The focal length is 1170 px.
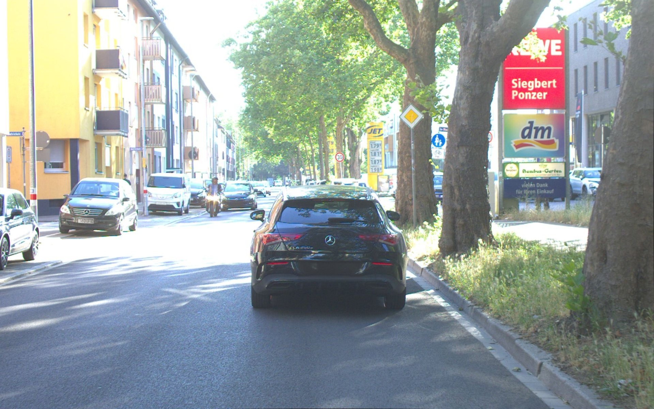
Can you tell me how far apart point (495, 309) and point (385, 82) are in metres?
52.6

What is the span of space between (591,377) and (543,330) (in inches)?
79.1

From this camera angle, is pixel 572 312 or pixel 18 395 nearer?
pixel 18 395

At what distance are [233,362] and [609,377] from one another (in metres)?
3.17

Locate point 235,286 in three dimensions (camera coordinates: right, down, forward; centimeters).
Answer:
(-124, 120, 1629)

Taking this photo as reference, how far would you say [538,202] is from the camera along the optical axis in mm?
35946

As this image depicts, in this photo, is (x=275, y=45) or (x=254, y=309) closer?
(x=254, y=309)

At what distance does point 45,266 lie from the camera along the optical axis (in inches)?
833

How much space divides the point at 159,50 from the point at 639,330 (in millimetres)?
65876

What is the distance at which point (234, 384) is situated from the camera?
28.3 feet

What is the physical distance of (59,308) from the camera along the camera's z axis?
45.8 ft

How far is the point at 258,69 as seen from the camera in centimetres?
6962

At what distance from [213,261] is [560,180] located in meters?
18.5

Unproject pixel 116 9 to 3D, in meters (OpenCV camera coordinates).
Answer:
(-9.66, -8.78, 54.04)

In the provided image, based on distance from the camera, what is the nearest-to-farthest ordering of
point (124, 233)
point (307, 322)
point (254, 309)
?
point (307, 322), point (254, 309), point (124, 233)

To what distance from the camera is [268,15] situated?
6946 centimetres

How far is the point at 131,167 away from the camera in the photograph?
62.8 metres

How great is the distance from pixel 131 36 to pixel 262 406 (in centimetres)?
5688

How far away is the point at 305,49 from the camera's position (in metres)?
66.2

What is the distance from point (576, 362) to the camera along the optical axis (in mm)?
8840

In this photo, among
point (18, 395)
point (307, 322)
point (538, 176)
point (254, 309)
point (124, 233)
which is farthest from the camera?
point (538, 176)

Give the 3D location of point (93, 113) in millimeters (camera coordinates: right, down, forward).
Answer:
(-10131, -3770, 51207)
